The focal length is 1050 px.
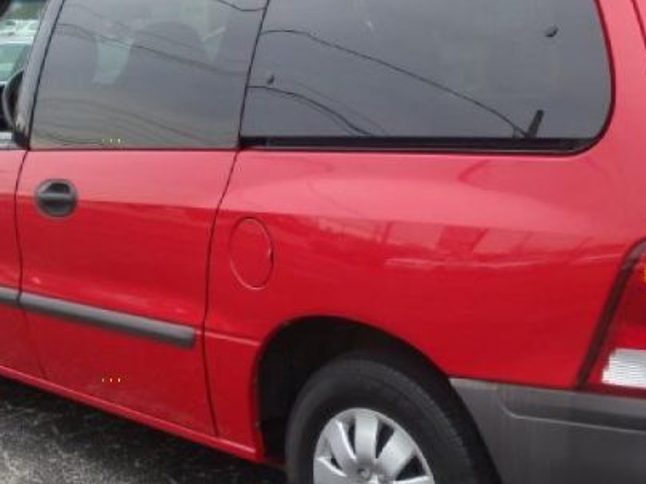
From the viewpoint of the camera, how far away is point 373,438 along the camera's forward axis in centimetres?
260

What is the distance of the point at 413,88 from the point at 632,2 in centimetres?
56

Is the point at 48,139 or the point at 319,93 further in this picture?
the point at 48,139

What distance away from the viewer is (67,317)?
346 centimetres

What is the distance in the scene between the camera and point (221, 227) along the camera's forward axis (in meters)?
2.86

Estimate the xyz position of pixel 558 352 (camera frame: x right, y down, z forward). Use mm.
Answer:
(495, 232, 2174)

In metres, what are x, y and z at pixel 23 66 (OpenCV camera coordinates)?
(-1.03, -0.60, 3.80)

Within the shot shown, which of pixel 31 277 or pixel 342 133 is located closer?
pixel 342 133

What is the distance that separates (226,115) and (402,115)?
24.5 inches

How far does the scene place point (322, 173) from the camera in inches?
104

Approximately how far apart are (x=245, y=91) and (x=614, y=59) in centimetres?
110

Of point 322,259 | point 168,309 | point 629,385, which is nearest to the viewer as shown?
point 629,385

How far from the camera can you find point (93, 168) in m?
3.31

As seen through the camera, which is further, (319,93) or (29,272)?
(29,272)

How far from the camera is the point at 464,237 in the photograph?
7.51 feet

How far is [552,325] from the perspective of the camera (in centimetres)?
217

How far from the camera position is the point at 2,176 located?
3683 mm

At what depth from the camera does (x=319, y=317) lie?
2659 mm

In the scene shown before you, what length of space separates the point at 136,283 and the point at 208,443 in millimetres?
518

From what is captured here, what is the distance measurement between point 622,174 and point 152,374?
1672 millimetres

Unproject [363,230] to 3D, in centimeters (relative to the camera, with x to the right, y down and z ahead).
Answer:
(10, -3, 248)

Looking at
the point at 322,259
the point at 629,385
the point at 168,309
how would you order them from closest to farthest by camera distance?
the point at 629,385
the point at 322,259
the point at 168,309

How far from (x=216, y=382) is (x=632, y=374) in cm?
129
